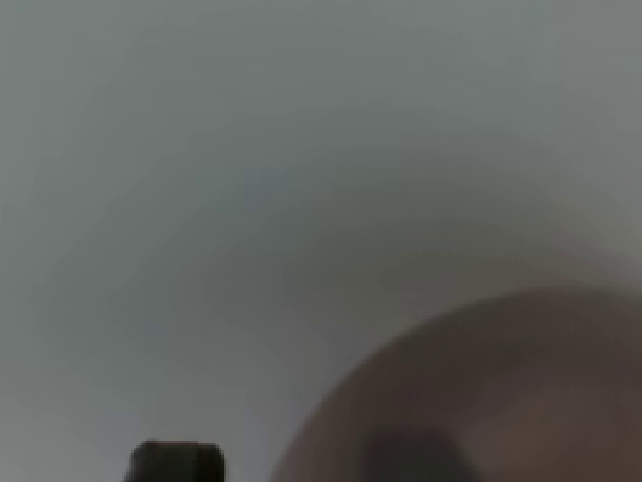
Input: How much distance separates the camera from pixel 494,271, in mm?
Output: Close to 144 mm.
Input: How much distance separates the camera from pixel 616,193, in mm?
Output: Close to 143 mm.
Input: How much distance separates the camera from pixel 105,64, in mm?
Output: Close to 136 mm.
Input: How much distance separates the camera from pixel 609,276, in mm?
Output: Close to 145 mm.
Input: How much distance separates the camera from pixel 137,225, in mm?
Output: Close to 139 mm.
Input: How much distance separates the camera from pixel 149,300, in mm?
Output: Close to 140 mm.
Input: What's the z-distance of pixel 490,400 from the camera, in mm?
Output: It's about 151 mm away.
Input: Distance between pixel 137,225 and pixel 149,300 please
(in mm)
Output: It comes to 7 mm.
